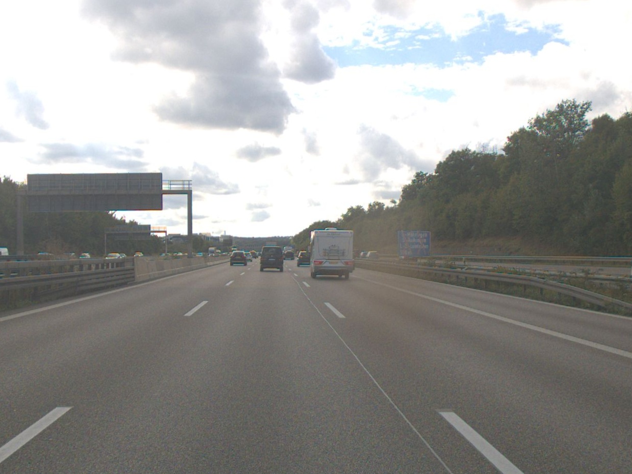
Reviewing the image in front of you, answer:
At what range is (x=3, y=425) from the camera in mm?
7142

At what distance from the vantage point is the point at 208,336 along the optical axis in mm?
14901

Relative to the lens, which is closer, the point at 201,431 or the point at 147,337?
the point at 201,431

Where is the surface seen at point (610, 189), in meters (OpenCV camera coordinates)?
(26.10, -3.99, 74.08)

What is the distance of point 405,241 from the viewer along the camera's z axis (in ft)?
230

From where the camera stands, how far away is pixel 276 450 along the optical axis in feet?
20.9

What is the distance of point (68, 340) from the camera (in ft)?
45.8

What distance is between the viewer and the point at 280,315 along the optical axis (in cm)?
1999

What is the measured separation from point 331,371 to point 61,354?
13.7ft

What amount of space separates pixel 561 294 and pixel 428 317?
9953 mm

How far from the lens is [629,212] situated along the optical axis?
2806 inches

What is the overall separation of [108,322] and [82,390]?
343 inches

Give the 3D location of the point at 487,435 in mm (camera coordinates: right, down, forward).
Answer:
(1456, 1610, 7055)

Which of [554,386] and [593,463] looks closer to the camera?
[593,463]

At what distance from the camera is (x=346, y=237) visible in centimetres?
4711

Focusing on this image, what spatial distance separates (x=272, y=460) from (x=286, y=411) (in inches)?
73.9

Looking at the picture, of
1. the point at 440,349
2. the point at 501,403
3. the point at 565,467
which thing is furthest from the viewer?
the point at 440,349

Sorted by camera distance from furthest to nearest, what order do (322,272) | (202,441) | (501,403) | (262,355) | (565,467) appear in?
1. (322,272)
2. (262,355)
3. (501,403)
4. (202,441)
5. (565,467)

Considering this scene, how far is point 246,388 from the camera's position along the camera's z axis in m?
9.28

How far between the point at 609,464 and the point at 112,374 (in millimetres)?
6340

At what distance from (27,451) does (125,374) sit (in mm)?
4024

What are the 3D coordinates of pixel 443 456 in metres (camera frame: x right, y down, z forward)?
(0.97, 1.59, 6.28)
